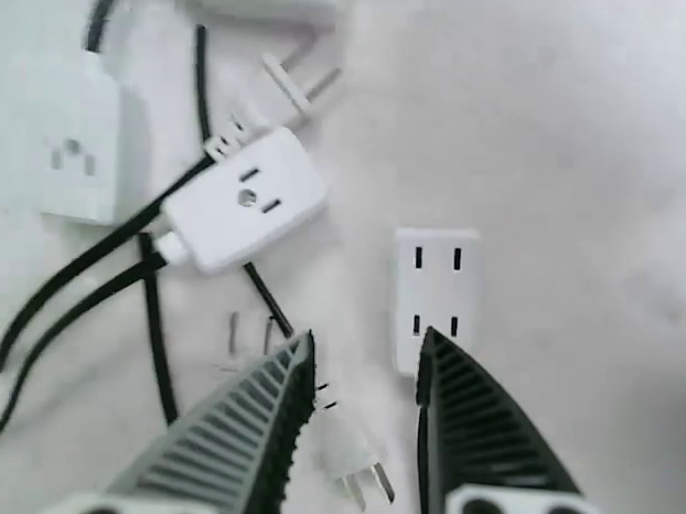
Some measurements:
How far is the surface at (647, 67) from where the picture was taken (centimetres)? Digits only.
15
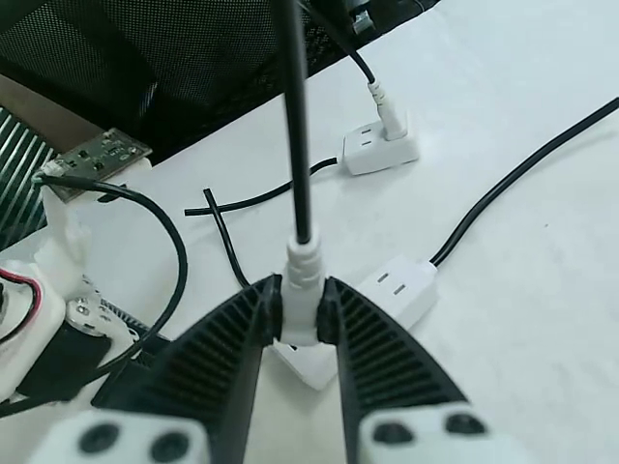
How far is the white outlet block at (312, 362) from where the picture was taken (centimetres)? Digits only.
23
